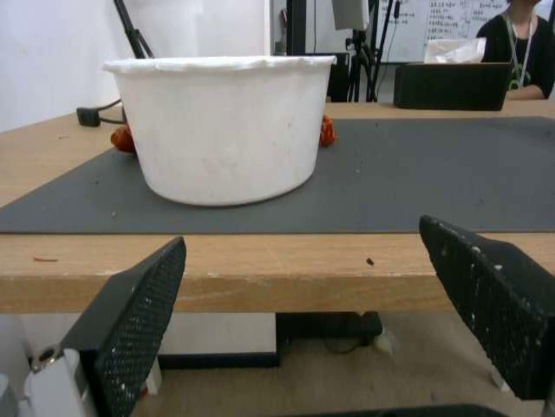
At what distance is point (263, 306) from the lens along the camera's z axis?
0.619 ft

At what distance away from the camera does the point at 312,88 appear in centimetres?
23.8

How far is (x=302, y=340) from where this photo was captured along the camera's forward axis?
115.8 cm

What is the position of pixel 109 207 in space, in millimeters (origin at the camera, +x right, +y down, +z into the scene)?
(-155, -3, 256)

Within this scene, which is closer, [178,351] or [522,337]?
[522,337]

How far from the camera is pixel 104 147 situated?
0.416m

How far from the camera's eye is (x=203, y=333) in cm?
104.0

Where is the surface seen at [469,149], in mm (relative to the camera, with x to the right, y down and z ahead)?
(261, -63, 379)

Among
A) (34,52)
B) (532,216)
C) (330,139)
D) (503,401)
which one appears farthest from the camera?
(503,401)

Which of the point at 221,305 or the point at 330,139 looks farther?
the point at 330,139

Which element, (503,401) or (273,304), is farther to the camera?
(503,401)

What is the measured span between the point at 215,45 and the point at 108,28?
274 mm

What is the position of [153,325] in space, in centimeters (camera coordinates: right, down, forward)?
(-4.0, 2.8, 9.0)

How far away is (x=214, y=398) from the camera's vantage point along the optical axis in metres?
0.970

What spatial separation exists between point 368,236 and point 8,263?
255 mm

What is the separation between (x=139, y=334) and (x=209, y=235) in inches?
5.42

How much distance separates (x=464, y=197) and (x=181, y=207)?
25.7 cm

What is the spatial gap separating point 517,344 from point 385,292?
114 mm

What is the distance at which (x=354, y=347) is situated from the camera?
1.131m

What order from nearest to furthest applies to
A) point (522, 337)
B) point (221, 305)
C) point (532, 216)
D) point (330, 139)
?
point (522, 337) → point (221, 305) → point (532, 216) → point (330, 139)

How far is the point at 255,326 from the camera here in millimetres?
1030

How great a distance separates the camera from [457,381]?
100.7 cm

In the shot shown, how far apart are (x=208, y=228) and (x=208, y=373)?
0.957 meters
